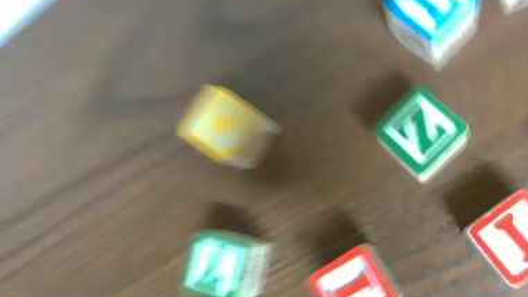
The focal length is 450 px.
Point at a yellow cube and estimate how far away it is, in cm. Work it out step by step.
Pixel: (225, 128)
Edge pixels: (208, 156), (245, 102)
Apparent size = √((245 - 208)² + (156 - 102)²) = 65 px
Physical size ≈ 3.3 cm
Depth = focal length × physical size / apparent size = 450 × 3.3 / 65 = 22.8 cm
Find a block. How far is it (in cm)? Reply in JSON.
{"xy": [517, 235], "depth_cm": 18.2}
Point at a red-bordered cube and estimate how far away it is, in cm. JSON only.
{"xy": [354, 290], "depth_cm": 19.8}
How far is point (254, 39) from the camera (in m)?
0.26
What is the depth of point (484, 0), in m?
0.23
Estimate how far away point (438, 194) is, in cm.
22.1
